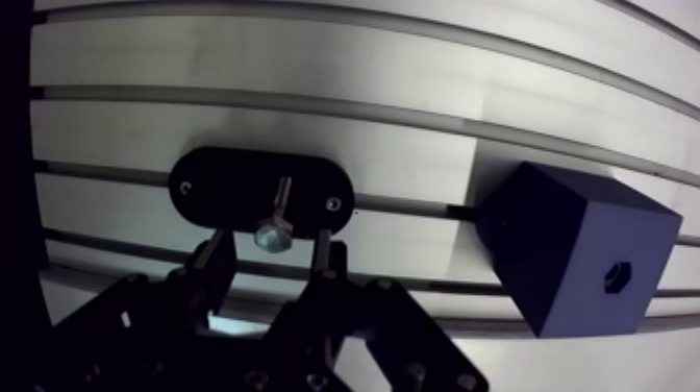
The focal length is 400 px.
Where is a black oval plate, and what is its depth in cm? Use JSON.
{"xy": [224, 188], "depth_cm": 20.7}
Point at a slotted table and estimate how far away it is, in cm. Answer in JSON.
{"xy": [311, 93], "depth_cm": 20.2}
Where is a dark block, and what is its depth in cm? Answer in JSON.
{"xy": [552, 245], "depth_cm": 17.5}
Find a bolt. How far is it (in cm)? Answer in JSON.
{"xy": [277, 214], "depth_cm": 18.3}
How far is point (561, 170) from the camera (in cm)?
20.5
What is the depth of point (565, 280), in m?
0.163
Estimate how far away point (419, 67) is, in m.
0.198
